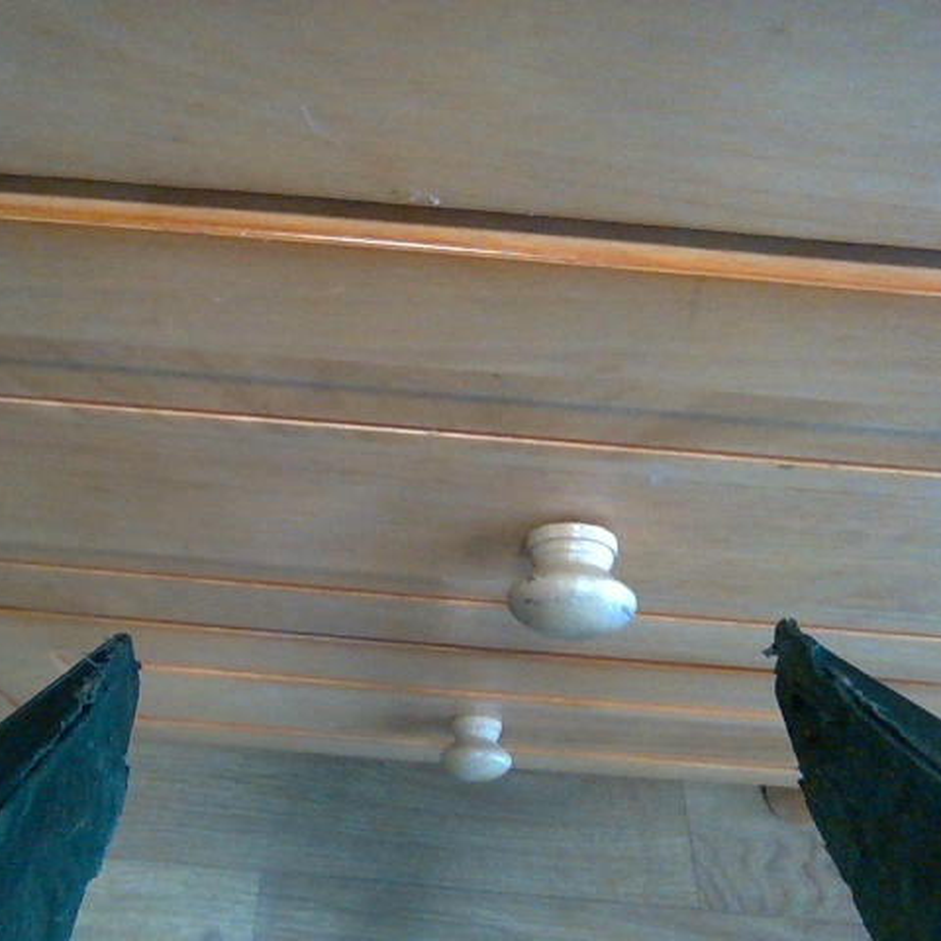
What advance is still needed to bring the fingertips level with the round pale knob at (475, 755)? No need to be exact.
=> 0.11 metres
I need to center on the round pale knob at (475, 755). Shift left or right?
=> Right
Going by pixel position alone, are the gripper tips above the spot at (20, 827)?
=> Yes
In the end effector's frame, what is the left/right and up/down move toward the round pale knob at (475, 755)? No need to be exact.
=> 0.03 metres to the right, then 0.15 metres down
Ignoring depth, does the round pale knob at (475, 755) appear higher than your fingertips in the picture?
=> No
